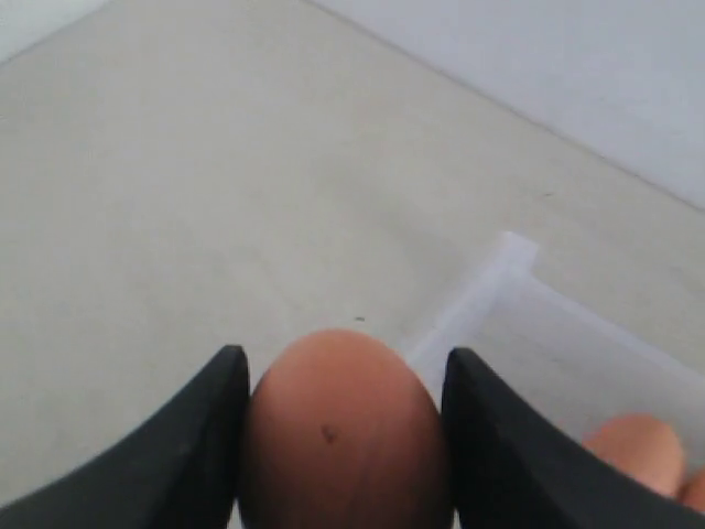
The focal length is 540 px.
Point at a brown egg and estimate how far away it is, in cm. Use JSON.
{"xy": [344, 451], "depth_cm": 8.4}
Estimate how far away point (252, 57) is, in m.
0.51
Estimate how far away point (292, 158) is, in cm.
43.1
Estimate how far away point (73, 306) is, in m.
0.38
